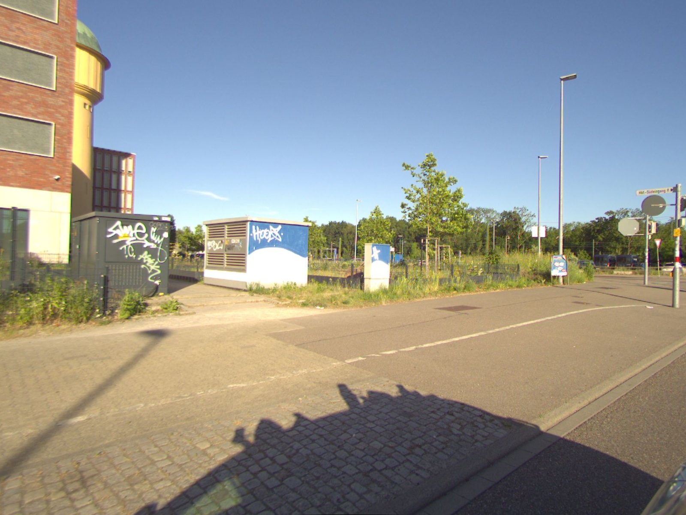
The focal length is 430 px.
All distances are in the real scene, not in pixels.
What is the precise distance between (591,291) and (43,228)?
22.8 metres

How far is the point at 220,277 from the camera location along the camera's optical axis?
1273 centimetres

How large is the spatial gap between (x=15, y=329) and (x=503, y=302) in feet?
32.7

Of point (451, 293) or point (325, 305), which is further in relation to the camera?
point (451, 293)

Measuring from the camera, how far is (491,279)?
15535 millimetres

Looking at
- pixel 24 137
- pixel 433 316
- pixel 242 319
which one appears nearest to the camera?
pixel 242 319

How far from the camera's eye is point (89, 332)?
22.0ft

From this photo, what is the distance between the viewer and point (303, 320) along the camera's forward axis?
8.10 meters

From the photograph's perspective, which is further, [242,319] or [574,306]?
[574,306]

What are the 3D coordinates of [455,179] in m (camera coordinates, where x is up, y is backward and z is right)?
(3.28, -18.38, 4.89)

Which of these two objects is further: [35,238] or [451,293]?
[35,238]

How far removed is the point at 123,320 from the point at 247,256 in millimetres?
4194

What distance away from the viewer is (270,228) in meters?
12.0

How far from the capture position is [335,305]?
999cm

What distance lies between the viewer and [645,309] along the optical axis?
34.6 feet

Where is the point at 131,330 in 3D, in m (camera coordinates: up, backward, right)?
(-1.12, -6.90, -3.38)

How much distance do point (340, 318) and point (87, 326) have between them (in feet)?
14.4

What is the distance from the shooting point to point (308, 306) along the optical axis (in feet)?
32.6

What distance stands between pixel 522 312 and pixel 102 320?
8.43m

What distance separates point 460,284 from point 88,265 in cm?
1023

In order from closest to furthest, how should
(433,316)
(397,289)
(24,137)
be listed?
(433,316) < (397,289) < (24,137)

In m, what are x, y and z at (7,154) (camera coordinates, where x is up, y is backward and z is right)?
(4.37, -18.93, -14.73)

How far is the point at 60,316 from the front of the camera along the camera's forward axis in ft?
24.2
